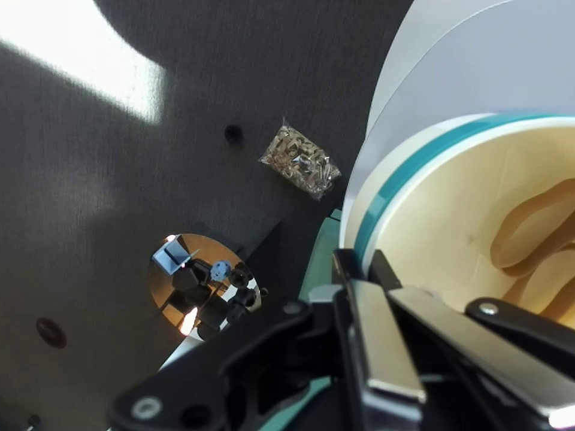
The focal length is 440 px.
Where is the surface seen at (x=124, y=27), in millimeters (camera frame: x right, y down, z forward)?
(-614, -711, 1653)

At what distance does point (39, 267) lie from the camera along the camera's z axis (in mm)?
2411

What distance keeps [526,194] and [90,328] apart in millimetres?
2663

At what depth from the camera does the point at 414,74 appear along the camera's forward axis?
0.868 ft

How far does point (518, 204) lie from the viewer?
18.8 centimetres

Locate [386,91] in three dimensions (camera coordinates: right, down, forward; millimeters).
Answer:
(157, -198, 703)

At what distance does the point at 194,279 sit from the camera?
1494 millimetres

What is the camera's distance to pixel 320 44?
1.43 meters

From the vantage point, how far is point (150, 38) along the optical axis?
5.360 ft

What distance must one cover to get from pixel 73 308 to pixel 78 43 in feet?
4.72

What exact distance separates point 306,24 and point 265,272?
935 millimetres

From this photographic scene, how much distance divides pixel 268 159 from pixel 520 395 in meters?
1.54

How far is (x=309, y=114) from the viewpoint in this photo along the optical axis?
1.54 m

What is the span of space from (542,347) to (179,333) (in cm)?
227.0

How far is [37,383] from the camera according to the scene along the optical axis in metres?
2.90

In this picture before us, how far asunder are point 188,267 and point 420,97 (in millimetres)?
1326

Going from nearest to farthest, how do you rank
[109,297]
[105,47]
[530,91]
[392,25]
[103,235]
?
[530,91] → [392,25] → [105,47] → [103,235] → [109,297]

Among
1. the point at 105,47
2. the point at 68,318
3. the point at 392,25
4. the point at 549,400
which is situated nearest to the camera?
the point at 549,400

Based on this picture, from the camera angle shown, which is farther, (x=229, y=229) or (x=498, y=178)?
(x=229, y=229)

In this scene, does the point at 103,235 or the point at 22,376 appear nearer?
the point at 103,235

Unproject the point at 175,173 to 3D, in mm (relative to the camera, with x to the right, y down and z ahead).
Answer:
(-473, -175, 1841)

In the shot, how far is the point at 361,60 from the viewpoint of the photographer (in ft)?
4.63

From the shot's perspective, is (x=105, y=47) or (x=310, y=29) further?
(x=105, y=47)
